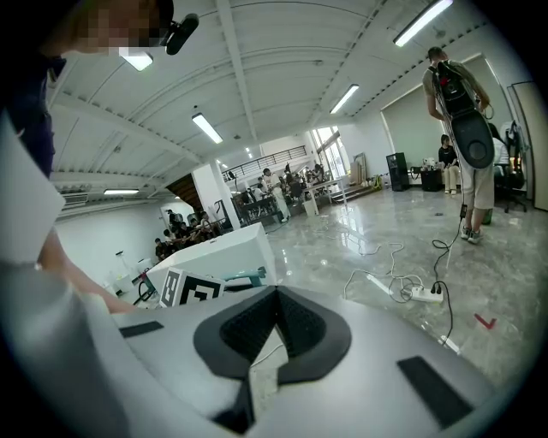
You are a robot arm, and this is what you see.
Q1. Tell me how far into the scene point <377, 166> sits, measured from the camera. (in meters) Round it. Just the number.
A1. 3.8

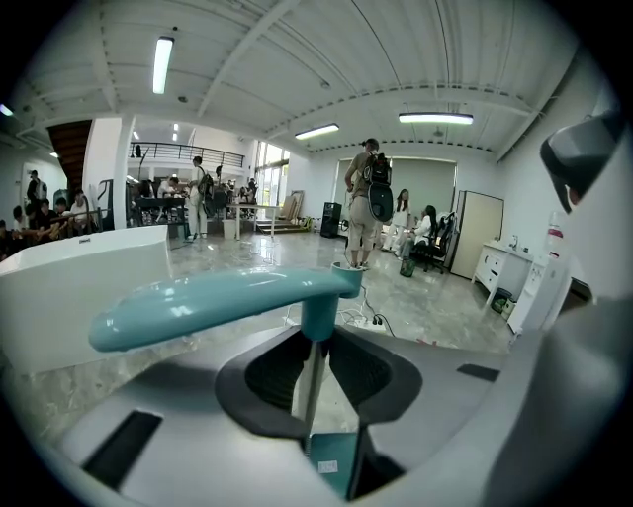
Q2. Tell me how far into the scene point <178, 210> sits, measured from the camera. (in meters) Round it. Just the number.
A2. 2.5

